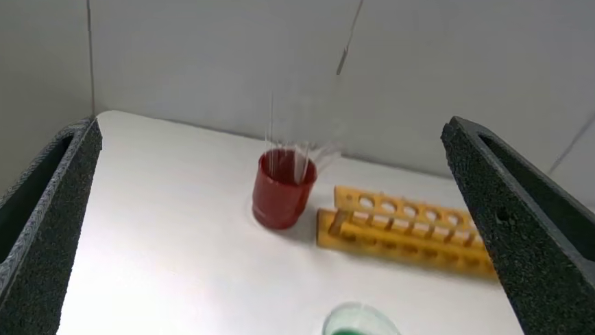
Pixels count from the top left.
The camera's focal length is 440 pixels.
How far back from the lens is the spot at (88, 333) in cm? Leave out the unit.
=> 45.7
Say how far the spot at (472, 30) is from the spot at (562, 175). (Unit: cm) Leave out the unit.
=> 32.4
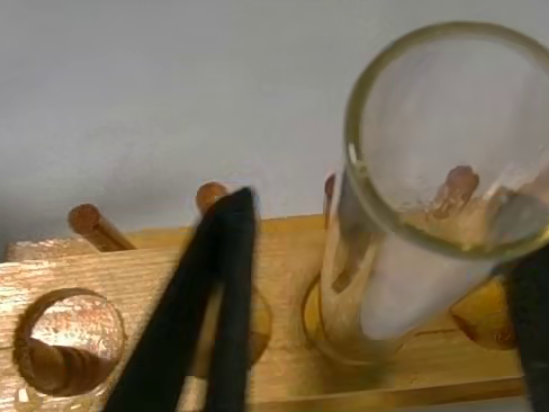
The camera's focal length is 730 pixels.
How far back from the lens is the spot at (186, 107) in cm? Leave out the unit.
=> 26.2
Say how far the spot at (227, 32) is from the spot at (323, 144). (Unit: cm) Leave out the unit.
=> 5.7
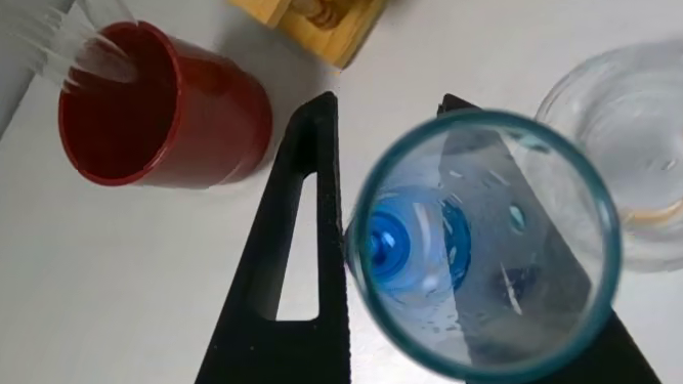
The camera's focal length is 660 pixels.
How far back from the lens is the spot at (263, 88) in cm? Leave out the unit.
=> 38.3
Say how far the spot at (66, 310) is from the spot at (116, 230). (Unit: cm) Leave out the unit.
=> 6.9
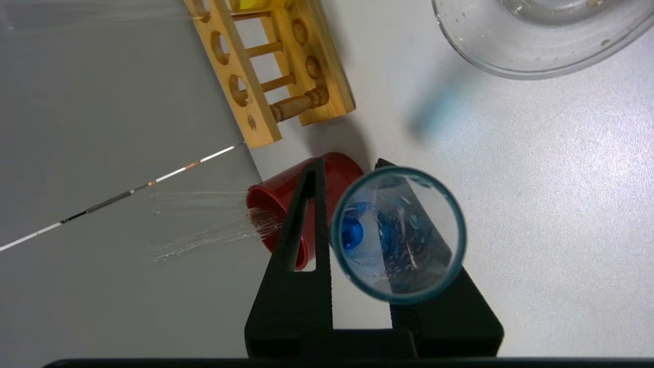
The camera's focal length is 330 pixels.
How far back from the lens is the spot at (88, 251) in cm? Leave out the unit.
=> 34.0
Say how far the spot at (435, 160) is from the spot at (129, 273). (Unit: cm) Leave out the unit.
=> 34.3
